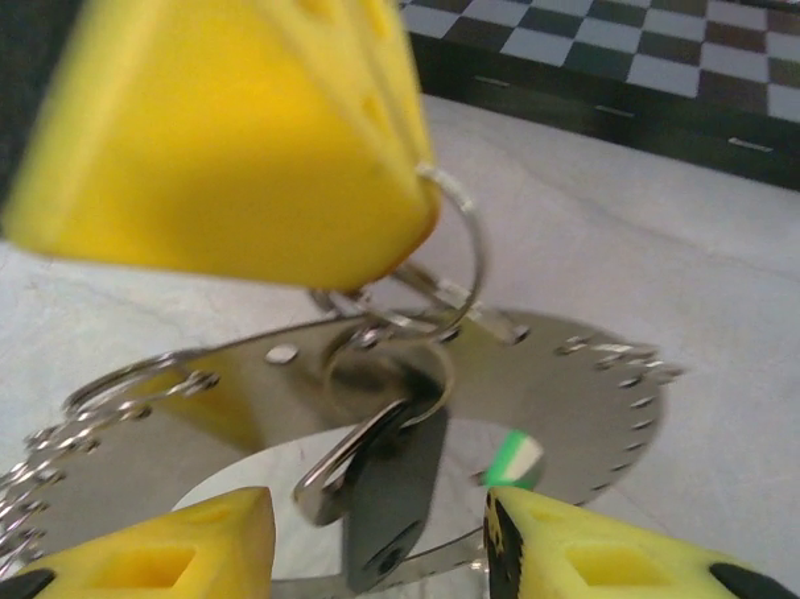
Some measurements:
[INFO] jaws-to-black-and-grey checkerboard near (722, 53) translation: Right by 22.8 cm, up by 8.0 cm and forward by 31.4 cm.
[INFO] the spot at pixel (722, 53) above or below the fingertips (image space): Above.
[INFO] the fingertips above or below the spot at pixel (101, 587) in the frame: Above.
